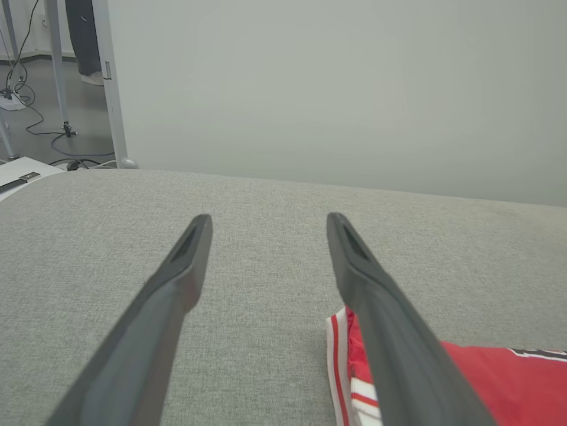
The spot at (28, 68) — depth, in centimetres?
Looks like 171.2 centimetres.

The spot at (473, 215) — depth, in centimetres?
Looks like 41.6 centimetres.

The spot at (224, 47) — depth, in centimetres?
Looks like 49.2 centimetres.

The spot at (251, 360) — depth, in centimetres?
Looks like 19.3 centimetres.

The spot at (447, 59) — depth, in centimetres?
Looks like 51.9 centimetres.

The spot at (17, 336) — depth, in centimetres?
Looks like 17.3 centimetres.

